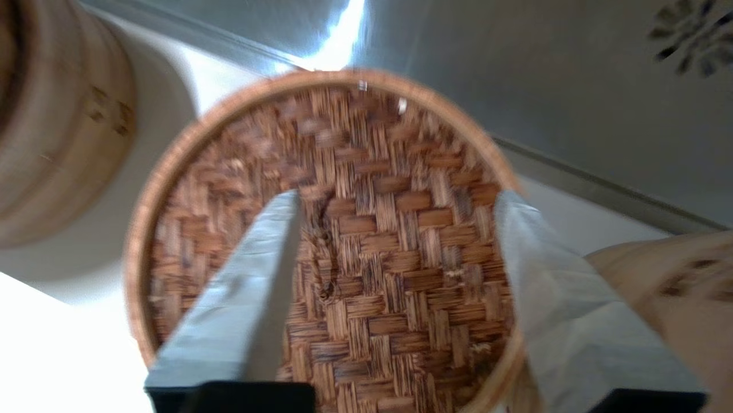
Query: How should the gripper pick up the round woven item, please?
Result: Grip it gently by the raised loop near its middle and lift it straight up, keeping it level.
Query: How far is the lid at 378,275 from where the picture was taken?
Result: Roughly 24 centimeters
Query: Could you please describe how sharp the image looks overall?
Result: Slightly blurry and soft
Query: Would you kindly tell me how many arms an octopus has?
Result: An octopus has eight arms.
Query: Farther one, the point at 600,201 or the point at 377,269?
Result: The point at 600,201
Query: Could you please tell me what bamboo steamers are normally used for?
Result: Steaming food, such as dumplings
